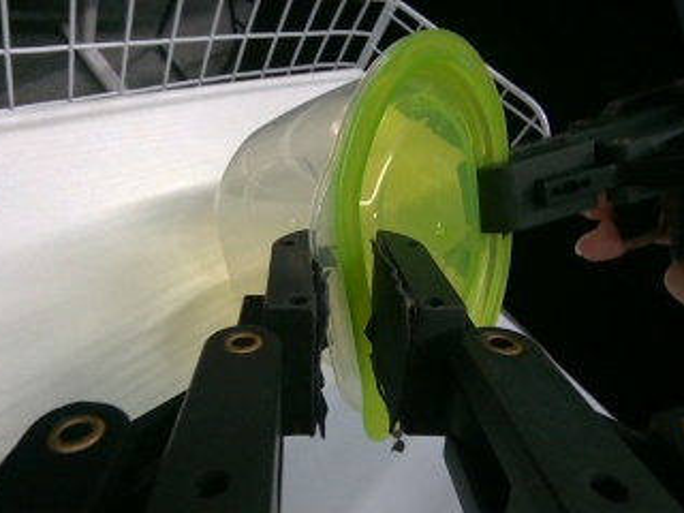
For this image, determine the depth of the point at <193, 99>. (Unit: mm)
240

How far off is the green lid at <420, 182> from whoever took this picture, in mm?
157

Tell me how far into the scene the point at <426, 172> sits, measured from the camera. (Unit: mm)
156

